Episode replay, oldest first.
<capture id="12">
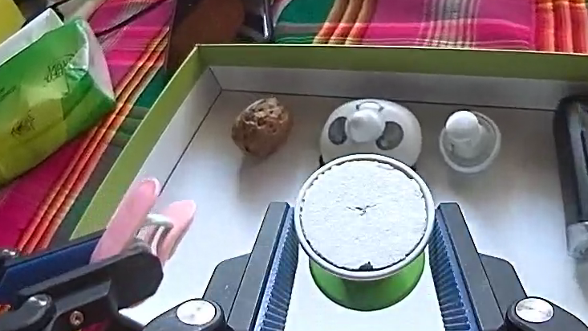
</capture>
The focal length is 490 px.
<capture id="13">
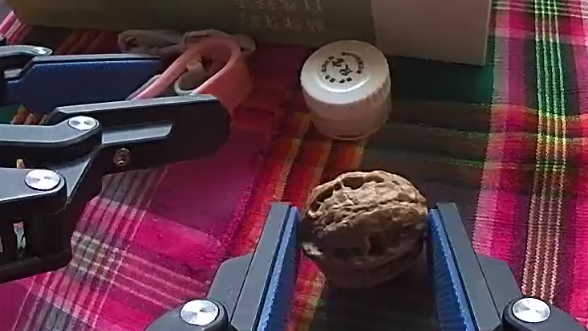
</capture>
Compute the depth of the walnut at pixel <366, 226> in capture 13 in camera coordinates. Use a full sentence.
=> The camera is separated from the walnut at pixel <366, 226> in capture 13 by 10.8 cm.
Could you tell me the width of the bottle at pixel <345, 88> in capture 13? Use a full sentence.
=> The real width of the bottle at pixel <345, 88> in capture 13 is roughly 2.6 cm.
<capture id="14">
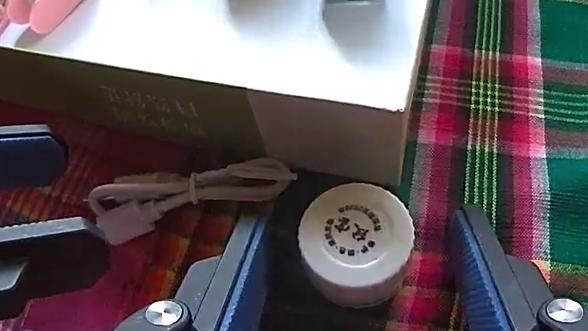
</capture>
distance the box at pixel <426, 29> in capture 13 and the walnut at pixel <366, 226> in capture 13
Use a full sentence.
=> Measured point to point, the box at pixel <426, 29> in capture 13 and the walnut at pixel <366, 226> in capture 13 are 7.5 cm apart.
